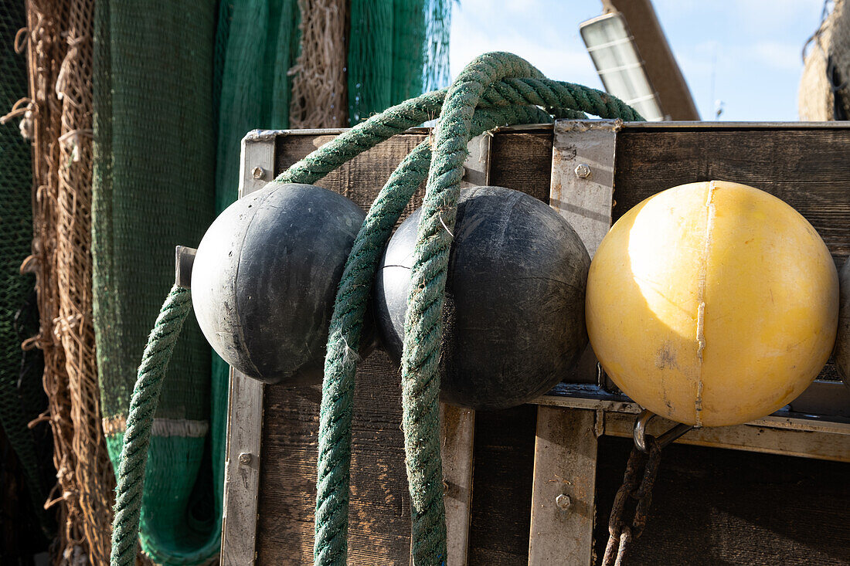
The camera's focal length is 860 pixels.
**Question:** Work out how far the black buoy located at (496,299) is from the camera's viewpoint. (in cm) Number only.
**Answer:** 81

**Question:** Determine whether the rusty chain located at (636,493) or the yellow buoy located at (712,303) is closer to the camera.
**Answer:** yellow buoy

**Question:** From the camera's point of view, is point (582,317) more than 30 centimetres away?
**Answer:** Yes

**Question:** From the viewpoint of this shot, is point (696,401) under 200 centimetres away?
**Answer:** Yes

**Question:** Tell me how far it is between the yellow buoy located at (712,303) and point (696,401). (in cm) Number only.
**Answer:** 9

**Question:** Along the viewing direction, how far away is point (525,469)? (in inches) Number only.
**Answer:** 41

